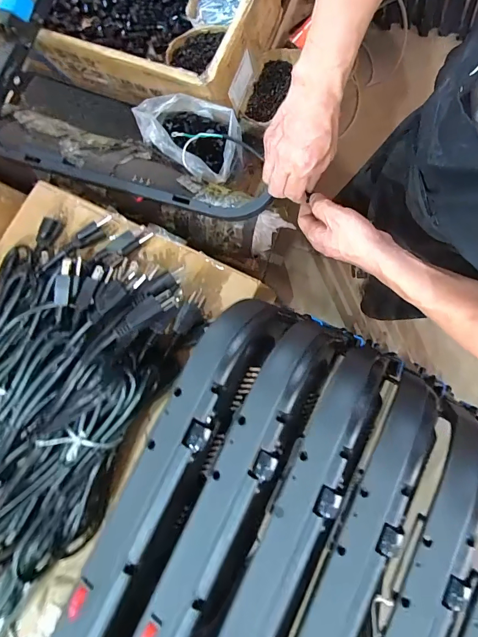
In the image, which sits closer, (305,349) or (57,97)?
(305,349)

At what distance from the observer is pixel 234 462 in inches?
14.80

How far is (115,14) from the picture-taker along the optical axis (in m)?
0.747

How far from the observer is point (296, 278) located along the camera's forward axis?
131.9 cm

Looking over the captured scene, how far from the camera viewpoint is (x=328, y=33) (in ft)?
1.058

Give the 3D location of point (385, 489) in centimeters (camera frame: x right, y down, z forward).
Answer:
(14.0, 14.7, 35.8)

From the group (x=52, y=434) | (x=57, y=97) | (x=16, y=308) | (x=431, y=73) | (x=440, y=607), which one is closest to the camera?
(x=440, y=607)

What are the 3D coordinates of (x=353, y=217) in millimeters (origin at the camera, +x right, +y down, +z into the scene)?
(144, -128, 415)

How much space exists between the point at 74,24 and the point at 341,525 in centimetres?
103.1

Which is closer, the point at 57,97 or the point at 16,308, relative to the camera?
the point at 16,308

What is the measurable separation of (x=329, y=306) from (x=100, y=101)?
0.928 metres

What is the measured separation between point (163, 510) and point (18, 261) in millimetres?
349

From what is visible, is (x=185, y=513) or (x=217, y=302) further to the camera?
(x=217, y=302)

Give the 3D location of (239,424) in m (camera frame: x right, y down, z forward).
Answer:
(0.009, 0.088, 0.374)

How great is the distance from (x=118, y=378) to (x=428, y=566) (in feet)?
1.134

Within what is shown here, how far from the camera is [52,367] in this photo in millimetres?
453

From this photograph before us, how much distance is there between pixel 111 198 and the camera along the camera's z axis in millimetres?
577

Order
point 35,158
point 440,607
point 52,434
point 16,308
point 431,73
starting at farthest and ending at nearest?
point 431,73 > point 35,158 > point 16,308 > point 52,434 > point 440,607

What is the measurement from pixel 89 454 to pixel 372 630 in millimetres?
313

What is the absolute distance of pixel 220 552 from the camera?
1.246 feet

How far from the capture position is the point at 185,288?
0.489 m

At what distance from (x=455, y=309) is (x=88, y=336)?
1.299 feet

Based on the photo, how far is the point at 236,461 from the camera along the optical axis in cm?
37.5
